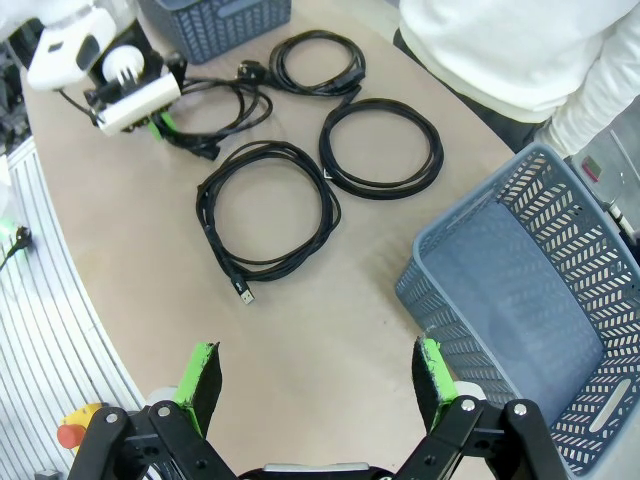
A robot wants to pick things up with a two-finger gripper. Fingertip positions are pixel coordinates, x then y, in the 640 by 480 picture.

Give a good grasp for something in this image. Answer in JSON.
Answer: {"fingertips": [[194, 230], [224, 221]]}

